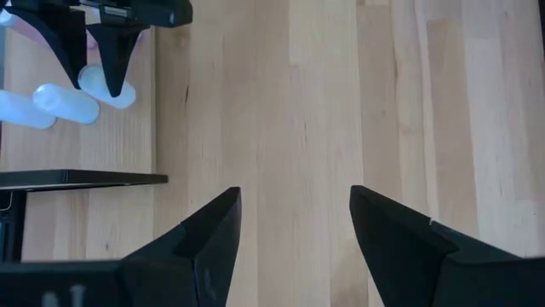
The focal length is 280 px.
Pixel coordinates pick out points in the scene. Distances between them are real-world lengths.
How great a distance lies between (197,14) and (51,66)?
206 millimetres

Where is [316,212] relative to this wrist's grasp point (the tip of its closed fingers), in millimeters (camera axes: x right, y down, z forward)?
(48, 61, 252)

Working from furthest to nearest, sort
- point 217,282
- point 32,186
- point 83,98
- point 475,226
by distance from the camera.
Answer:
point 475,226 > point 83,98 > point 32,186 > point 217,282

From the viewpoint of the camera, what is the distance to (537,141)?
0.351m

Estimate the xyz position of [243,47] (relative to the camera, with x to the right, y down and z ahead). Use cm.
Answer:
(-3.9, -14.9, 39.1)

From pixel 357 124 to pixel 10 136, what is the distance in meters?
0.450

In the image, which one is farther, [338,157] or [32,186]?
[338,157]

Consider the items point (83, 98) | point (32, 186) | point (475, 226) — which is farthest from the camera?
point (475, 226)

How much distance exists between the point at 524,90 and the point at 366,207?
1.360 feet

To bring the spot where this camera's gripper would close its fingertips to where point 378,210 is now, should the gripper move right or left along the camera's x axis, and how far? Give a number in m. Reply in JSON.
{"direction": "right", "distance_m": 0.022}

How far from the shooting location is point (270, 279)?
356 millimetres

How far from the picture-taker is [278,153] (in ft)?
1.221

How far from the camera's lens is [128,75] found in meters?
0.349

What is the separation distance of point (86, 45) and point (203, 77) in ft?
0.482

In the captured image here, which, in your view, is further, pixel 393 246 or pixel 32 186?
pixel 32 186

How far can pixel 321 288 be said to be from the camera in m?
0.350

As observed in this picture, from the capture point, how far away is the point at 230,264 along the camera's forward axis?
8.5 cm

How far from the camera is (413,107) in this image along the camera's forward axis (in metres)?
0.366

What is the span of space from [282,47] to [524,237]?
15.61 inches

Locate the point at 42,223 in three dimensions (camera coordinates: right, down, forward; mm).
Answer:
(-323, 101, 383)

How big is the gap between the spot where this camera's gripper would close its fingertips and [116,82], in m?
0.247

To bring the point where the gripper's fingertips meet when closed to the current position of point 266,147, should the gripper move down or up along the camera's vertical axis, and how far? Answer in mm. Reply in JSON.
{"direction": "up", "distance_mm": 24}

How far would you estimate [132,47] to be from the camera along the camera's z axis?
269 mm

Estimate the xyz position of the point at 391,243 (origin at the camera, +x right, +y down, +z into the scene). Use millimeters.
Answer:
(34, 26, 78)

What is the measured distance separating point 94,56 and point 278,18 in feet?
0.808

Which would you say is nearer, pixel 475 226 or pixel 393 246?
pixel 393 246

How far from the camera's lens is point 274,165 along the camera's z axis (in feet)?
1.216
